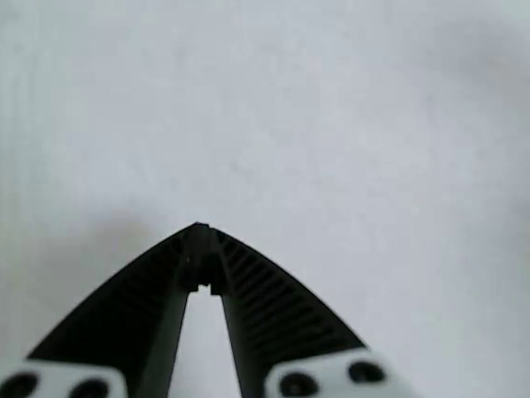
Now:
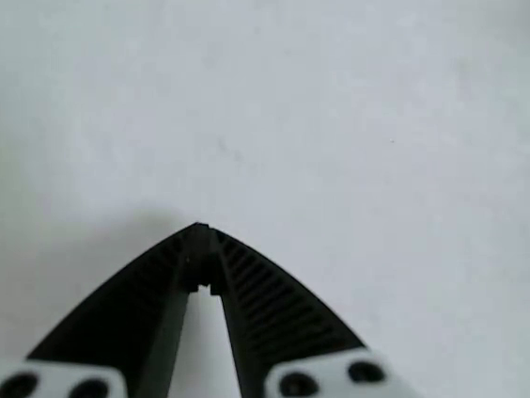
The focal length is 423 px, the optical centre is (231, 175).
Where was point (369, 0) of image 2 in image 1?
[353, 50]
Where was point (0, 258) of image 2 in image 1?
[47, 258]
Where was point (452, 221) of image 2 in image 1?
[421, 229]
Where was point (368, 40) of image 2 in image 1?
[352, 82]
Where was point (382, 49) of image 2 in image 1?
[363, 89]
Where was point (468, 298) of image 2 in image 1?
[435, 293]
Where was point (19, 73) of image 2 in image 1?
[66, 107]
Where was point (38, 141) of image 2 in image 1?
[81, 162]
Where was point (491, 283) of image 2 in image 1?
[453, 281]
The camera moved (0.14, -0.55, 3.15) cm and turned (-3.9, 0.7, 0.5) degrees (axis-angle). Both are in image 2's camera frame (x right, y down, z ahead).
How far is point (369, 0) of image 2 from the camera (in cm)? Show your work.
Same point in image 1: (353, 50)
Lens distortion: small
Corrected for the turn = (353, 50) rotated by (3.9, -0.7, -0.5) degrees = (349, 17)
Disparity in x = 349 − 369 = -20 px
Pixels from centre = 349 − 231 = 118 px
Depth = (focal length × move right − pixels from centre × move ahead) / disparity = (423 × 0.14 − 118 × 3.15) / (-20) = (59.22 − 371.7) / (-20) = -312.48 / (-20) = 15.6 cm
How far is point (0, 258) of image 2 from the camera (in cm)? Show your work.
Same point in image 1: (47, 258)
Lens distortion: small
Corrected for the turn = (47, 258) rotated by (3.9, -0.7, -0.5) degrees = (44, 230)
Disparity in x = 44 − 0 = 44 px
Pixels from centre = 44 − 231 = -187 px
Depth = (focal length × move right − pixels from centre × move ahead) / disparity = (423 × 0.14 − (-187) × 3.15) / 44 = (59.22 − (-589.05)) / 44 = 648.27 / 44 = 14.7 cm
